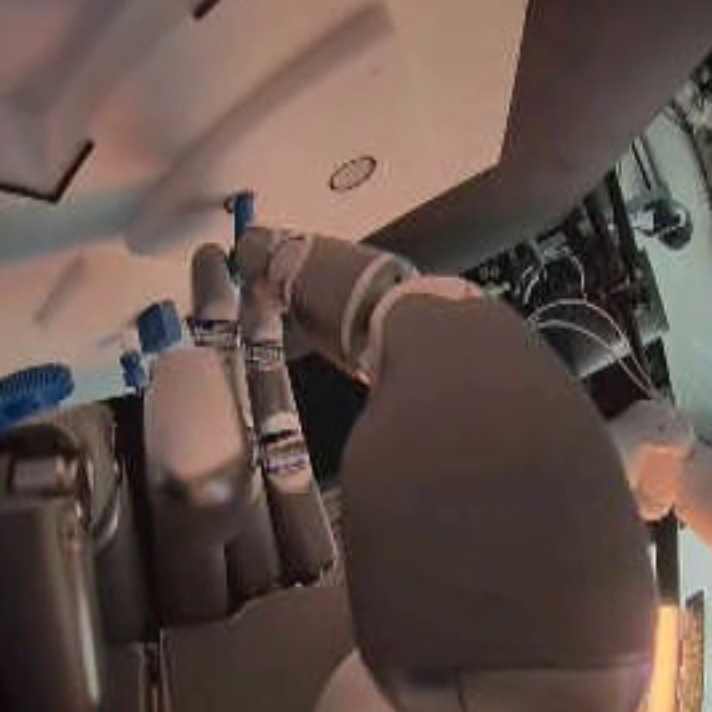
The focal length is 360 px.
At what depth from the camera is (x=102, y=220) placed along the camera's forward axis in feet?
0.338

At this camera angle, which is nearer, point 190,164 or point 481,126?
point 190,164

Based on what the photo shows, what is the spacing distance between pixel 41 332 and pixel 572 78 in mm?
303

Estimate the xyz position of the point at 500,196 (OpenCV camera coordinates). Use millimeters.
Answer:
(134, -119, 306)

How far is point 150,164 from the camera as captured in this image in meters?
0.095

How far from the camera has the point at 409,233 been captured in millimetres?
293

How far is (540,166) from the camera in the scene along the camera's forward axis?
27.6 centimetres

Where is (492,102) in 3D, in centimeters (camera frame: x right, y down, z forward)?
(6.8, -10.1, 15.5)

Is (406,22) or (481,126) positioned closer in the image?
(406,22)

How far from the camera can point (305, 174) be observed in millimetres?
140

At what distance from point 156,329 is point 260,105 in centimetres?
11.8

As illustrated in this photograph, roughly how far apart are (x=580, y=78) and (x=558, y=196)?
0.929 ft

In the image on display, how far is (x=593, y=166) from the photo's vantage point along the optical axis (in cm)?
33.5

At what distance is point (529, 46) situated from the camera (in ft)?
0.399

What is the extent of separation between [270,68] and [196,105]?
0.023 m

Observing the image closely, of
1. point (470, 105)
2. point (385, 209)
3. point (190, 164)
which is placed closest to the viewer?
point (190, 164)

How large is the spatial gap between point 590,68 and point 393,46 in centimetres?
13.7

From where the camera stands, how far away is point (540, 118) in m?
0.190

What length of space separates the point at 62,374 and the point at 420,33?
0.248 meters

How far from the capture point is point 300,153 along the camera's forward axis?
0.412ft

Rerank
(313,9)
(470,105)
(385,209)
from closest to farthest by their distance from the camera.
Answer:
(313,9) → (470,105) → (385,209)

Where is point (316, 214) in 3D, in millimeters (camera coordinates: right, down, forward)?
(-20, -58, 177)

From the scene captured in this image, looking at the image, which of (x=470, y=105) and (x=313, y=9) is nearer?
(x=313, y=9)
